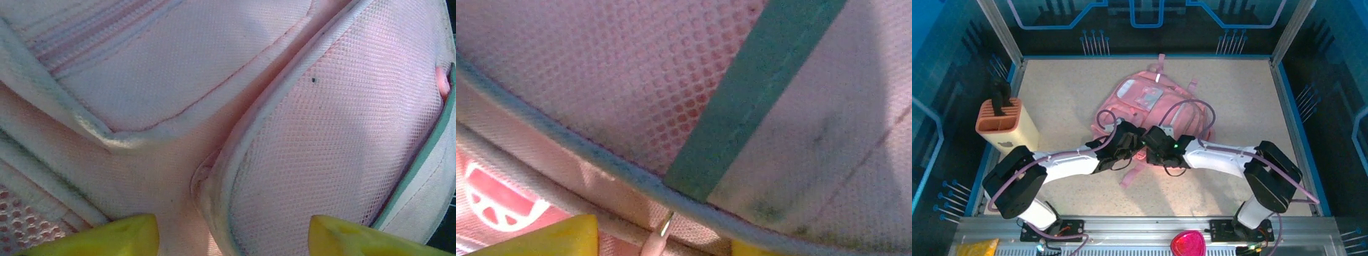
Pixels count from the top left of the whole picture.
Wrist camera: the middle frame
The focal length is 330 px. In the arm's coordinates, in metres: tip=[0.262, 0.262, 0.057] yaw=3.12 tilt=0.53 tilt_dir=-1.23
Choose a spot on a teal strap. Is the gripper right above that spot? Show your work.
Teal strap: at (785, 29)
Spot straight below the gripper: (664, 232)
Error right in the picture ≈ 0.029 m
Error up in the picture ≈ 0.049 m
Picture right, in the arm's axes = (cos(yaw), sin(yaw)) = (cos(3.12), sin(3.12)) = (-1.000, 0.022)
Picture up, in the arm's axes = (-sin(yaw), cos(yaw)) = (-0.022, -1.000)
Move = error right × picture right + error up × picture up = 0.029 × (-1.000, 0.022) + 0.049 × (-0.022, -1.000) = (-0.030, -0.048) m
Target = tip + move = (0.262, 0.262) + (-0.030, -0.048) = (0.232, 0.214) m
Length of the move = √((-0.030)² + (-0.048)²) = 0.057 m
Lined up (within 0.02 m)? 0.057 ≥ 0.02, so no
